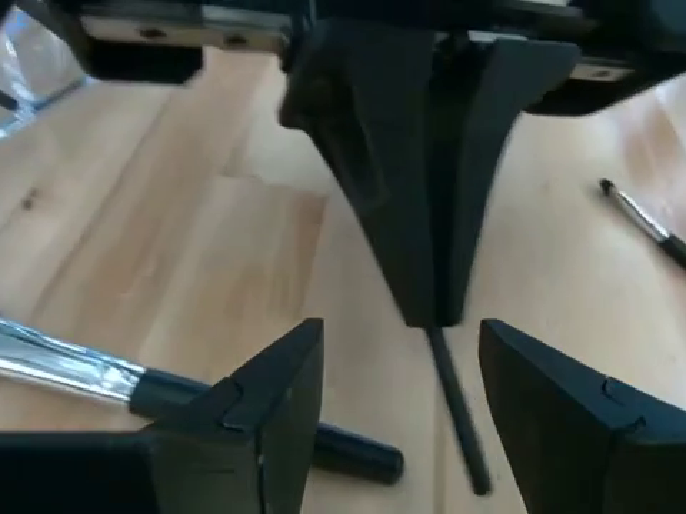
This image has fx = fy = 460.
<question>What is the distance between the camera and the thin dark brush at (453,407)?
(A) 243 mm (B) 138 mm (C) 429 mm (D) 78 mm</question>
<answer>B</answer>
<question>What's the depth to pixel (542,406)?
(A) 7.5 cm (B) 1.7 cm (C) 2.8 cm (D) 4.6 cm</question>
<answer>A</answer>
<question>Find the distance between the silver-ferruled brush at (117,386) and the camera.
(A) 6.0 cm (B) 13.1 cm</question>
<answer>B</answer>
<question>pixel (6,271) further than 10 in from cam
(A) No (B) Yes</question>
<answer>A</answer>
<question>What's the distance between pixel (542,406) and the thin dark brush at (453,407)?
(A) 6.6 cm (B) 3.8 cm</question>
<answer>A</answer>
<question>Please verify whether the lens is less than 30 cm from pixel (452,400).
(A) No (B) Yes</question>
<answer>B</answer>
